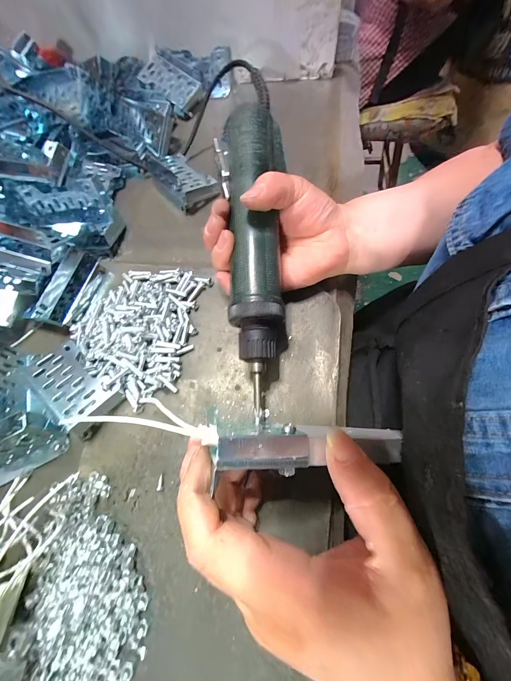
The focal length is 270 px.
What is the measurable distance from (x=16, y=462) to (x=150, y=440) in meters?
0.113

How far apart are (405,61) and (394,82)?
0.154ft

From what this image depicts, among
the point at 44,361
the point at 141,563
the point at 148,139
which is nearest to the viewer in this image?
the point at 141,563

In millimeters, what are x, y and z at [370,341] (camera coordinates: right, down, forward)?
(114, 1, 271)

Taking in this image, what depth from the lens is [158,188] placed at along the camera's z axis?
33.0cm

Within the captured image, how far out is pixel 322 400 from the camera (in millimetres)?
213

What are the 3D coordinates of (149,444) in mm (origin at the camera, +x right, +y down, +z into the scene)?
(-82, 80, 212)

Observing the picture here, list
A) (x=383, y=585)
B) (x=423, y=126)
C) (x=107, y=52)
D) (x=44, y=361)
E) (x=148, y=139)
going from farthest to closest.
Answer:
(x=423, y=126) > (x=107, y=52) > (x=148, y=139) > (x=44, y=361) > (x=383, y=585)

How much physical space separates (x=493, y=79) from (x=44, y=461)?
201.5 centimetres

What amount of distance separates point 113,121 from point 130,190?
10.5 centimetres

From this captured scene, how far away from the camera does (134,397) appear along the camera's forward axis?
0.746 ft

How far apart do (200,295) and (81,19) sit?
437 millimetres

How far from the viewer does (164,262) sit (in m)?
0.288

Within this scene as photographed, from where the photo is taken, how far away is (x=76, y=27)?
0.374 m

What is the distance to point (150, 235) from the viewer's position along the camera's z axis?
307 mm

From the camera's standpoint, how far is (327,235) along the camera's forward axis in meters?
0.221

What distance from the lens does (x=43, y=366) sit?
229 mm

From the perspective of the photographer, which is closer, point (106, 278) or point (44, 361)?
point (44, 361)

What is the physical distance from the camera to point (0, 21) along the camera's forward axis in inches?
15.31

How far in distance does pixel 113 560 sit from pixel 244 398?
5.34 inches

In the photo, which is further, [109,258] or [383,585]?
[109,258]

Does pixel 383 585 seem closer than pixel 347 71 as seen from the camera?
Yes

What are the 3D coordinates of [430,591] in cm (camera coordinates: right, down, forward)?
(6.6, 9.5, 10.3)
